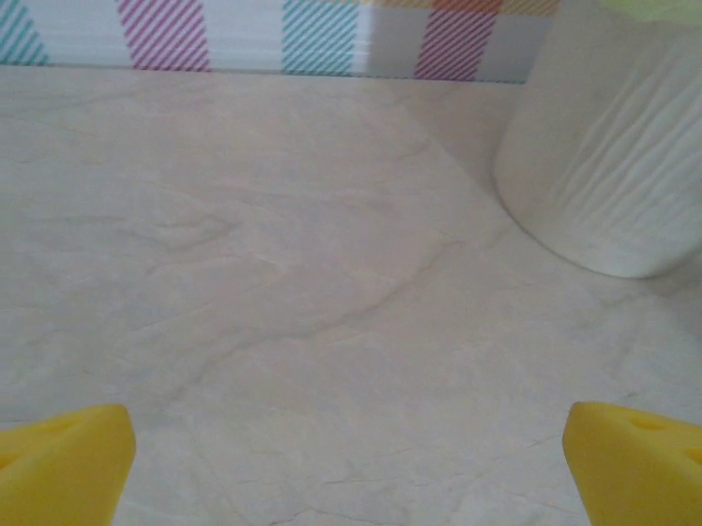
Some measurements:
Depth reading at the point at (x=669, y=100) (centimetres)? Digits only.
26.8
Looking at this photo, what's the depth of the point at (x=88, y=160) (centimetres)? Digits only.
40.4
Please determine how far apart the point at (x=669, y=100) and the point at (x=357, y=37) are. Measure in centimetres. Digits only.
35.8
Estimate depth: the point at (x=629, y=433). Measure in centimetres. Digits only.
7.4
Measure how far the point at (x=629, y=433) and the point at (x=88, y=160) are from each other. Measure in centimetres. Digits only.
45.9
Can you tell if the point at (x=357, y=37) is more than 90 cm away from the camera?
nope
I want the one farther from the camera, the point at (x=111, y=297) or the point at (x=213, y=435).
point at (x=111, y=297)
